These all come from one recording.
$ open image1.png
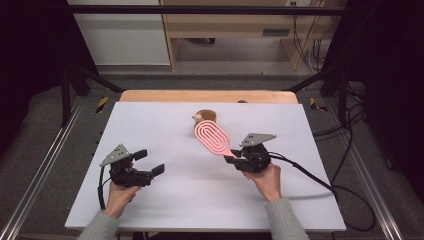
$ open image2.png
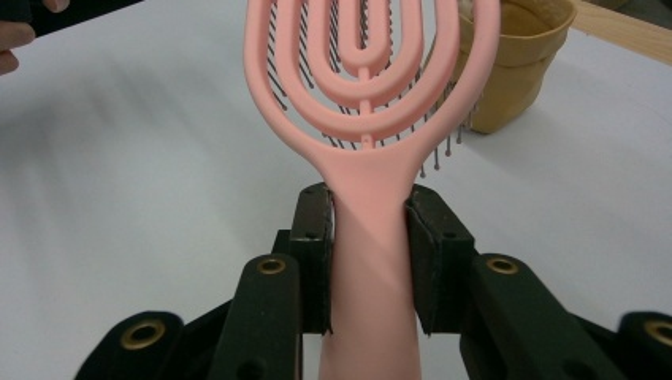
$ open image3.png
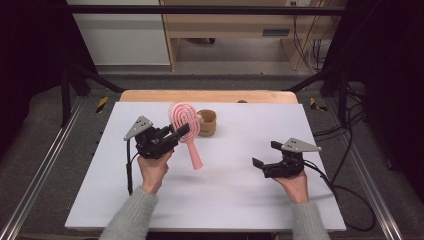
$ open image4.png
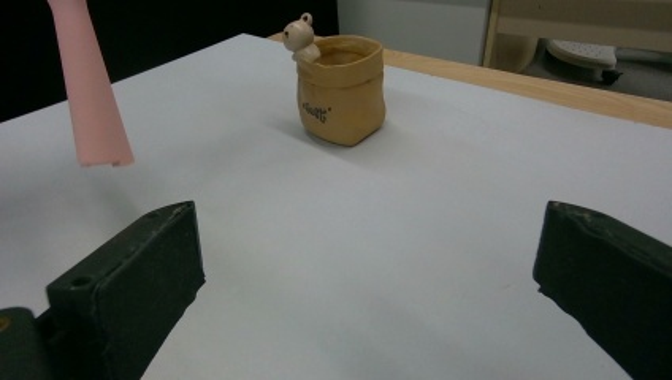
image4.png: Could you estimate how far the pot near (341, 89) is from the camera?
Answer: In camera coordinates, the pot near (341, 89) has a depth of 28.0cm.
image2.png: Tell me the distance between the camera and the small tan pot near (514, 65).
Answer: The small tan pot near (514, 65) appears at a camera distance of 20.5cm.
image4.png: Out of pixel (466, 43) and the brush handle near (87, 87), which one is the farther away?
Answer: Between the brush handle near (87, 87) and pixel (466, 43), the one that lies farther from the camera is pixel (466, 43).
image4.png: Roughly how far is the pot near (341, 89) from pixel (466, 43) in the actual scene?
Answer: The distance separating the pot near (341, 89) and pixel (466, 43) is roughly 129.8cm.
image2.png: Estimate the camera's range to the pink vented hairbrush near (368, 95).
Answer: The camera is separated from the pink vented hairbrush near (368, 95) by 8.4cm.
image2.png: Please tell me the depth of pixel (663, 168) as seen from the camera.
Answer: Seen from the camera, pixel (663, 168) lies at a depth of 22.4cm.
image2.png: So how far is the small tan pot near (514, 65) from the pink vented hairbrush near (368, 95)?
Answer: Going straight from the small tan pot near (514, 65) to the pink vented hairbrush near (368, 95) covers 16.5cm.
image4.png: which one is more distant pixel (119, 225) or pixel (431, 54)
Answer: Checking pixel (119, 225) against pixel (431, 54), the farther from the camera turns out to be pixel (431, 54).
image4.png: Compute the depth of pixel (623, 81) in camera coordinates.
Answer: The distance from the camera to pixel (623, 81) is 152.2cm.
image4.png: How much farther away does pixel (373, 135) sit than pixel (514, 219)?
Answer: The additional distance from the camera to pixel (373, 135), beyond pixel (514, 219), is 9.7cm.
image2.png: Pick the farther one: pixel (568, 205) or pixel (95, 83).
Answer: Of pixel (568, 205) and pixel (95, 83), the camera is farther from pixel (95, 83).
